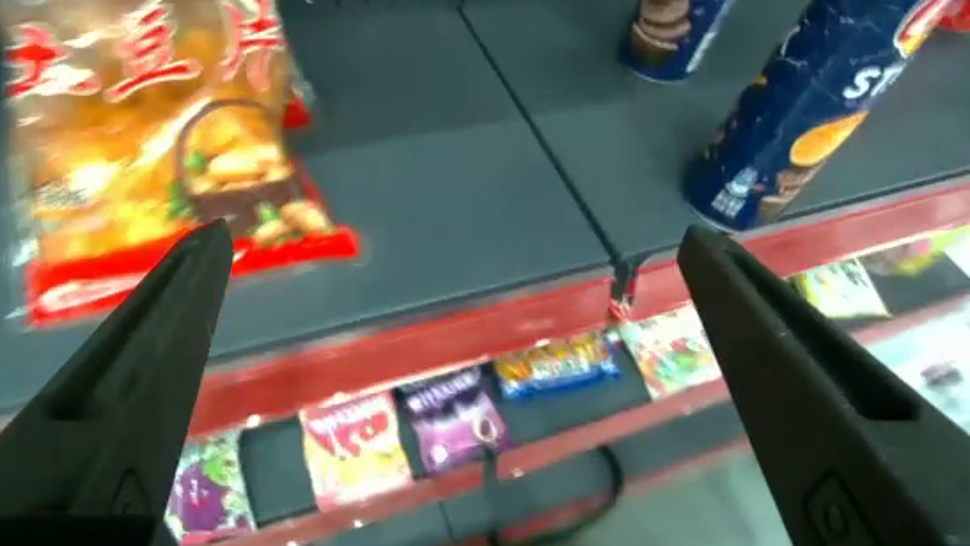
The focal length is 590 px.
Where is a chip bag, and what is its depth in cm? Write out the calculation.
Pixel: (153, 135)
Edge pixels: (9, 135), (297, 68)
Size in the image = sqrt((297 - 9)**2 + (135 - 68)**2) = 296 px
True size ~ 15.3 cm
Depth = focal length * true size / size in the image = 590 * 15.3 / 296 = 30.5 cm
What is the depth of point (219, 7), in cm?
30.5
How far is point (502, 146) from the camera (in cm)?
42.5
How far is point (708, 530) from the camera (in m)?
1.164
